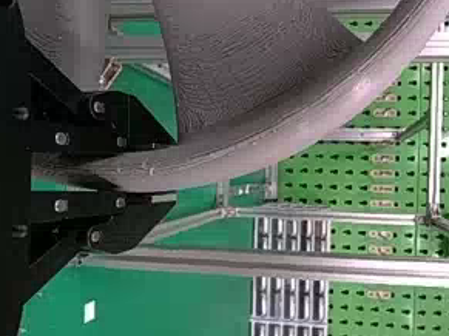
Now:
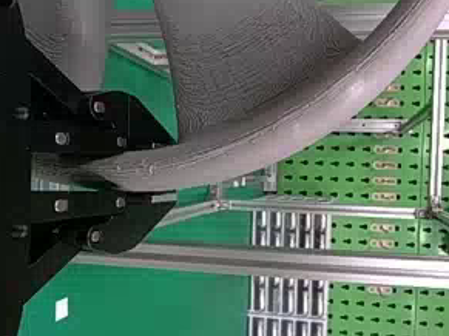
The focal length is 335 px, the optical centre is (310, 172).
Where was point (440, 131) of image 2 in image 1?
[437, 140]
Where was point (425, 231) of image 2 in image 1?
[422, 238]
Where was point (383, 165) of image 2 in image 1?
[381, 173]
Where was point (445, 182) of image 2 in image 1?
[441, 189]
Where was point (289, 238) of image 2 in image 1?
[290, 244]
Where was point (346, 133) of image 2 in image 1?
[345, 142]
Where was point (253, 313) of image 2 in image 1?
[255, 319]
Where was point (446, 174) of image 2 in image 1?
[442, 182]
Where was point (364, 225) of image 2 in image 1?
[363, 232]
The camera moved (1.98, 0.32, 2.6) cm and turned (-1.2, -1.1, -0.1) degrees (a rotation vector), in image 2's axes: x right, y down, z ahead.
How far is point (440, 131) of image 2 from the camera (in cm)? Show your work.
In image 1: (437, 140)
Lens distortion: small
With the camera's turn undone = (437, 140) rotated by (1.2, 1.1, 0.1) degrees = (445, 133)
Disparity in x = 445 - 440 = 5 px, too small to triangulate
Estimated depth ≈ 60.9 cm
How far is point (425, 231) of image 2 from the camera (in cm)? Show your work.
In image 1: (422, 238)
Lens distortion: small
With the camera's turn undone = (422, 238) rotated by (1.2, 1.1, 0.1) degrees = (429, 231)
Disparity in x = 429 - 425 = 4 px, too small to triangulate
Estimated depth ≈ 104.7 cm
